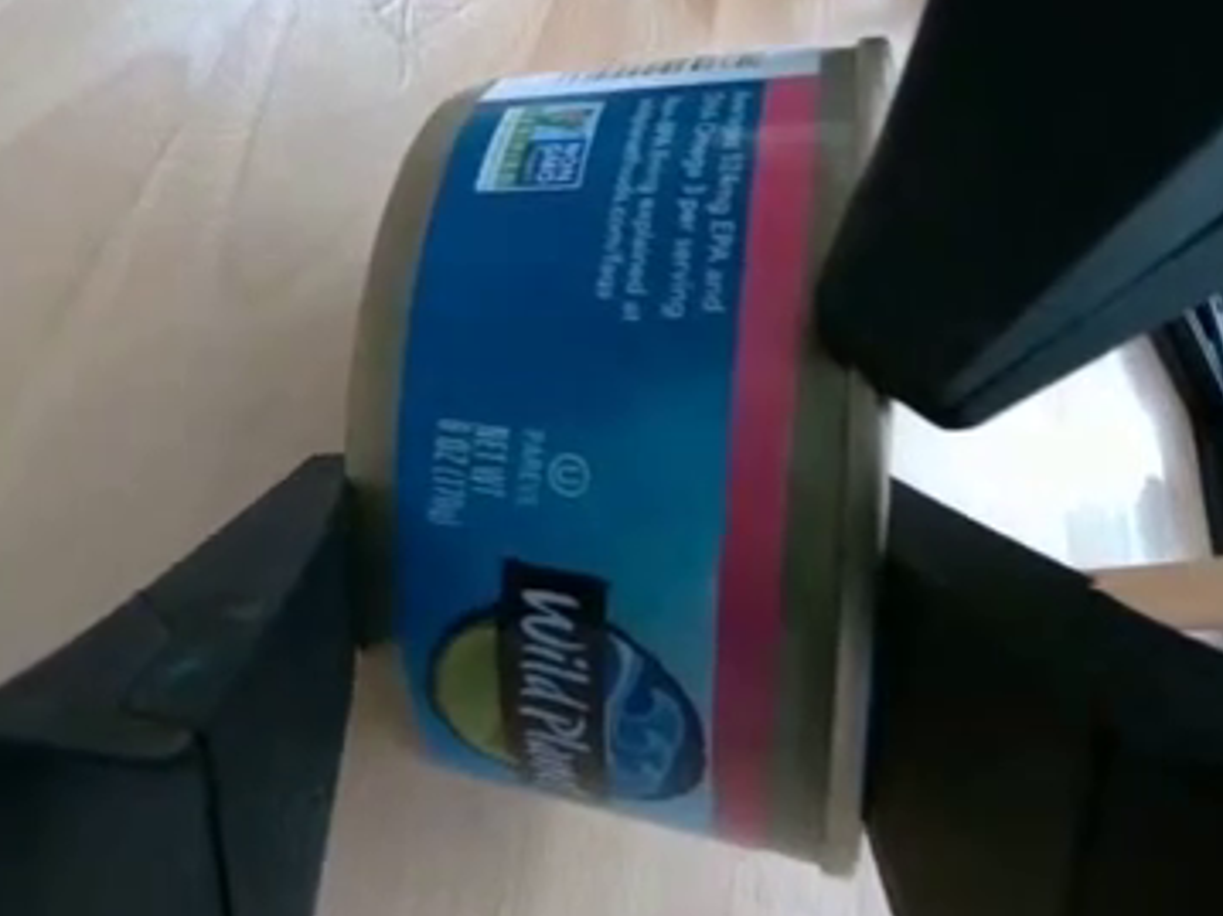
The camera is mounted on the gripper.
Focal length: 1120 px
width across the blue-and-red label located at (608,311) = 1.2 in
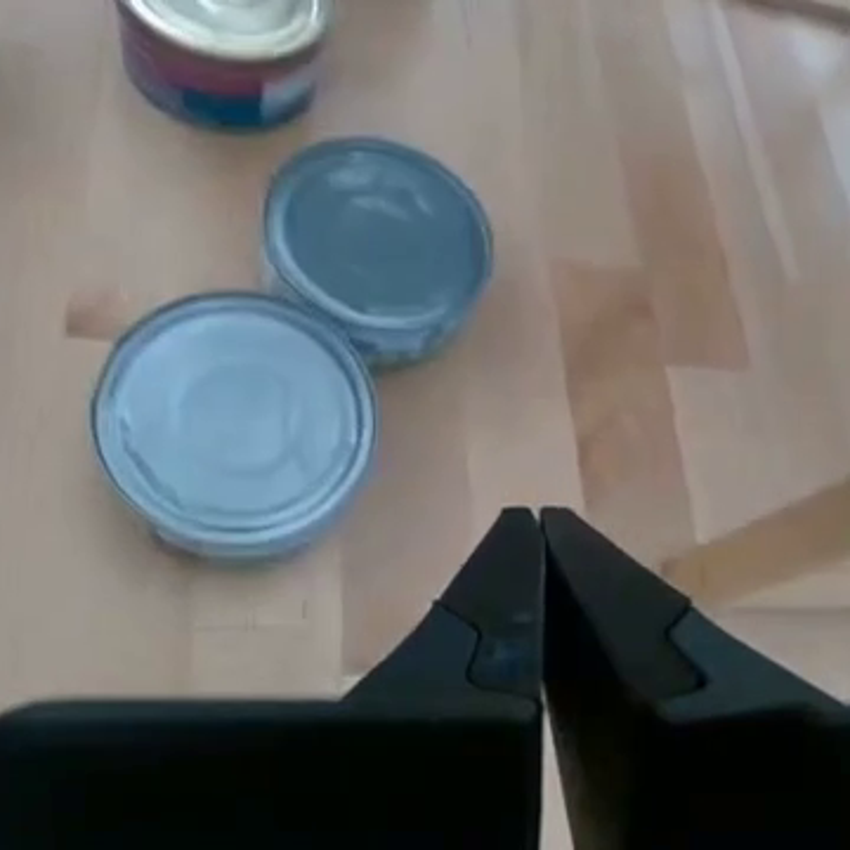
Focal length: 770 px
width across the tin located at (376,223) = 3.4 in
